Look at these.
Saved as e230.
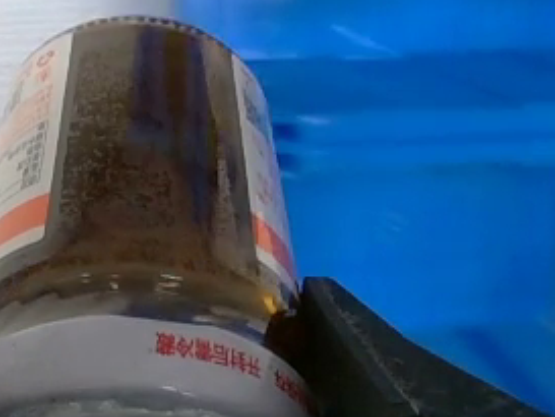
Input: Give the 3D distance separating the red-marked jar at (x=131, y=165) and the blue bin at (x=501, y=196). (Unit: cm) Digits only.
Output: 33.7
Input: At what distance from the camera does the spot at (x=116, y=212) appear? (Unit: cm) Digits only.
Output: 12.6
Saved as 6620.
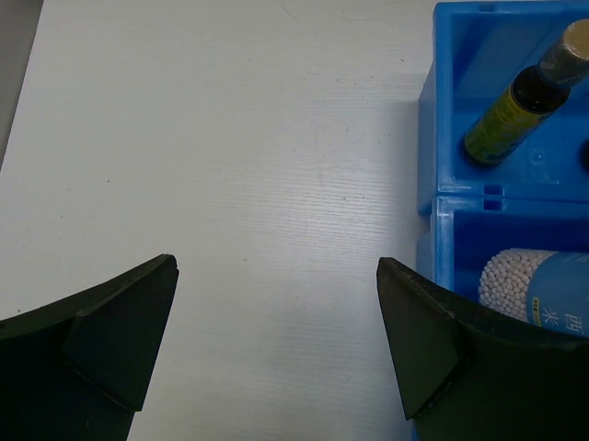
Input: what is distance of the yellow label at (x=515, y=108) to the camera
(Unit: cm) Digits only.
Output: 25.9
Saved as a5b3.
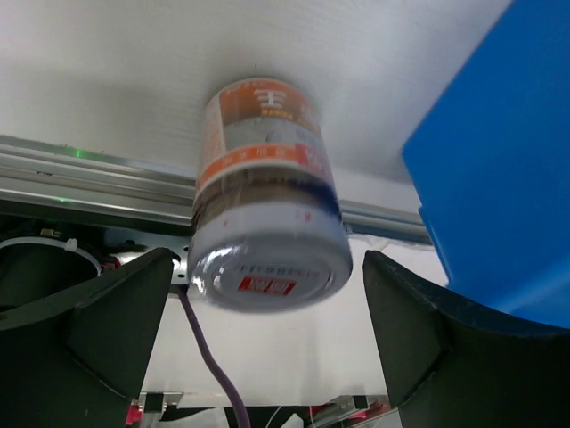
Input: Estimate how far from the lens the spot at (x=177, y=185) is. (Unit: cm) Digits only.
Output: 22.1
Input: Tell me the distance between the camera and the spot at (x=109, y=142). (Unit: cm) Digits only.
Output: 19.0
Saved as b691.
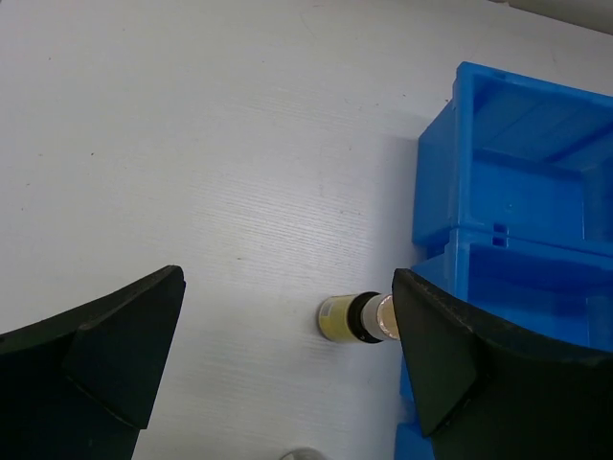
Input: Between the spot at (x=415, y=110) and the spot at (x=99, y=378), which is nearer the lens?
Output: spot at (x=99, y=378)
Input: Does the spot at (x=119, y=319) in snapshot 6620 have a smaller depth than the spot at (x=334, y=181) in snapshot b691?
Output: Yes.
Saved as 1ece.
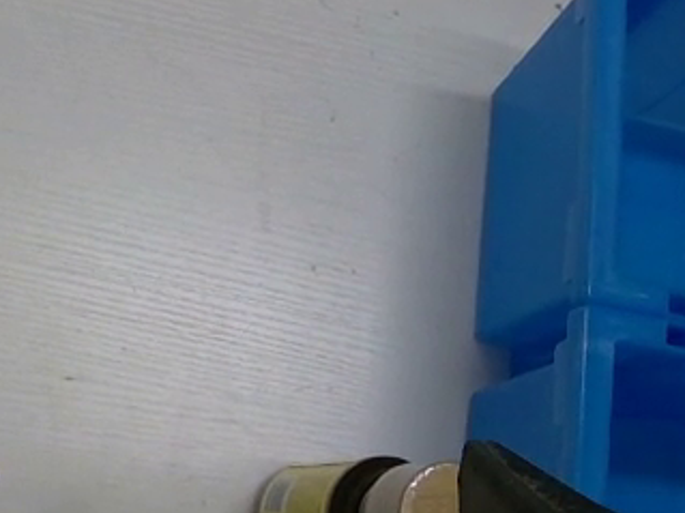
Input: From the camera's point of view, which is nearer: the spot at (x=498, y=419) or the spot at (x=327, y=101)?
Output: spot at (x=498, y=419)
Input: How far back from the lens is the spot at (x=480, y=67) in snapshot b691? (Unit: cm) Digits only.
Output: 32.5
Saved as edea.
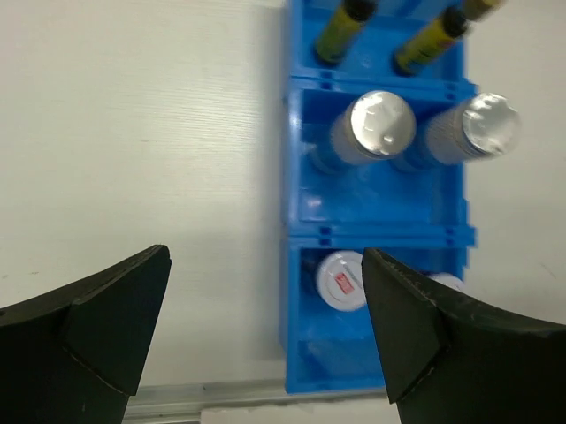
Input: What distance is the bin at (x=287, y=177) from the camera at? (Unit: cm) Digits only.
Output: 33.9
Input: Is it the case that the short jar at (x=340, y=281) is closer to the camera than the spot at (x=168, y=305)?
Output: Yes.
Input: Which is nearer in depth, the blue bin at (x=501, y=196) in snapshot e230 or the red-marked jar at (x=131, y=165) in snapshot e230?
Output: red-marked jar
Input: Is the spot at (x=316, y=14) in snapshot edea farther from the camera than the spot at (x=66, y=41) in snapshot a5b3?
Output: Yes.
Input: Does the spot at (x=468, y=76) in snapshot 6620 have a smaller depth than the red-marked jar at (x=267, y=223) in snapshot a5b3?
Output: No.
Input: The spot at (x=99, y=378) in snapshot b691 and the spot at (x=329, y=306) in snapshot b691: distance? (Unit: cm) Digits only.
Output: 25.0
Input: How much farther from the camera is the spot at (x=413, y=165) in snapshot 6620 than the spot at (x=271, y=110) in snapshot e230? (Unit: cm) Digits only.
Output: 7.1
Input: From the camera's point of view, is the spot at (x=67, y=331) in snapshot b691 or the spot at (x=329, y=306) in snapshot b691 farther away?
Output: spot at (x=329, y=306) in snapshot b691
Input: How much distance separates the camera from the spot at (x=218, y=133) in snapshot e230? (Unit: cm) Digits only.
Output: 15.3
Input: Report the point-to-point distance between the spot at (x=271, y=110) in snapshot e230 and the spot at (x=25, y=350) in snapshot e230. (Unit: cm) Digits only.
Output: 19.6
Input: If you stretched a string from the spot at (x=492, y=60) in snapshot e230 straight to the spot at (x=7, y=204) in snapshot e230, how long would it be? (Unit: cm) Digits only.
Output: 31.2
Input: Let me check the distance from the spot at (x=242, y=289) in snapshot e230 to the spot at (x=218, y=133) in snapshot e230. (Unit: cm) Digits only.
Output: 4.0
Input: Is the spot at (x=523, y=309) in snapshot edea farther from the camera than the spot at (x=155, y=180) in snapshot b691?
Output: Yes.
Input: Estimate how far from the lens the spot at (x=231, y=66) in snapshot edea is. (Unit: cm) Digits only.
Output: 43.3
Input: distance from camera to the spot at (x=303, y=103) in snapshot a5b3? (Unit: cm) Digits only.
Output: 16.1
